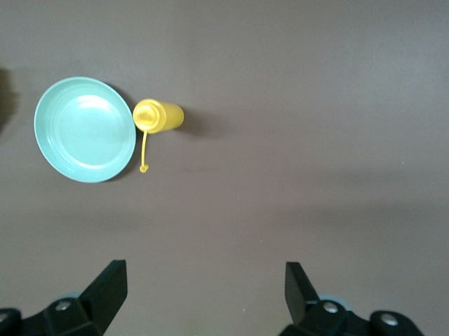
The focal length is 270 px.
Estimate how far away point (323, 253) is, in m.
0.56
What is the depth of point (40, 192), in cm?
57.2
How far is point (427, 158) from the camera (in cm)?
50.9
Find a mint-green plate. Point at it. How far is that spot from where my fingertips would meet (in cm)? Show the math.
Where the fingertips would meet: at (208, 267), depth ≈ 16.4 cm
Mint-green plate: at (85, 129), depth ≈ 52.9 cm
Ahead = object depth − fingertip depth = 52.9 − 16.4 = 36.5 cm
Right of the fingertips ≈ -26.5 cm
Down from the fingertips ≈ -13.8 cm
Straight-line distance = √(ahead² + right² + down²) = √(36.5² + (-26.5)² + (-13.8)²) = 47.2 cm
